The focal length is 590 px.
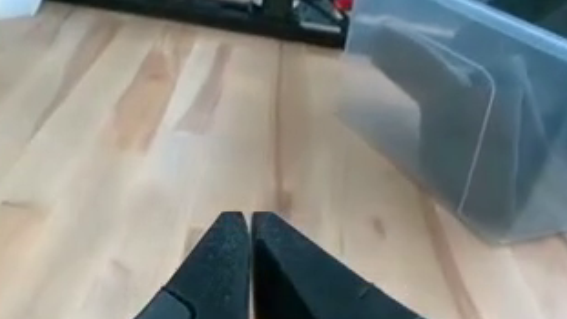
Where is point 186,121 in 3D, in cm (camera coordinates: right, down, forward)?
(-8.4, -3.3, 50.4)

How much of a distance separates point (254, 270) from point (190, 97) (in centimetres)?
47.0

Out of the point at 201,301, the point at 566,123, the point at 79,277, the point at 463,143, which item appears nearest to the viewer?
the point at 201,301

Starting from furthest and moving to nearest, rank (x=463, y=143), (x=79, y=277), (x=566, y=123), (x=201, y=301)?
(x=463, y=143)
(x=566, y=123)
(x=79, y=277)
(x=201, y=301)

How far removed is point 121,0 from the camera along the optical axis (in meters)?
0.725

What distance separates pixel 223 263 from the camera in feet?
0.268

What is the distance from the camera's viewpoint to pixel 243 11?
75.7 cm

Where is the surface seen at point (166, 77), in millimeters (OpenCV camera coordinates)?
(-117, -82, 578)

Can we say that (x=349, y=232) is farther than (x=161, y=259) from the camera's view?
Yes

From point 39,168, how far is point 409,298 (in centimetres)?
25.8

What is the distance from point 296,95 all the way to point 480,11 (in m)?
0.236

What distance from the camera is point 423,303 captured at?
0.364m

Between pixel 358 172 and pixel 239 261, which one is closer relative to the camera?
pixel 239 261

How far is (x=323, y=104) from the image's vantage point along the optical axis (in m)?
0.594

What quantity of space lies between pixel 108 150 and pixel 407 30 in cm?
24.6

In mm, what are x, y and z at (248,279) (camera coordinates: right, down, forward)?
(-5, 16, 79)

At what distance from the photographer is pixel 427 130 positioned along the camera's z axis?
0.472 meters

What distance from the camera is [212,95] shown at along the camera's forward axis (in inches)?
22.05

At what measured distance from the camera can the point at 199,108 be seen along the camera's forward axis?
531mm

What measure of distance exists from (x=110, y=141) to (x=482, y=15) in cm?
27.7

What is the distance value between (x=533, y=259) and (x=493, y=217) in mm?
38

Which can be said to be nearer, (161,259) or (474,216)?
(161,259)

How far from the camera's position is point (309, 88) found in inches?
24.63
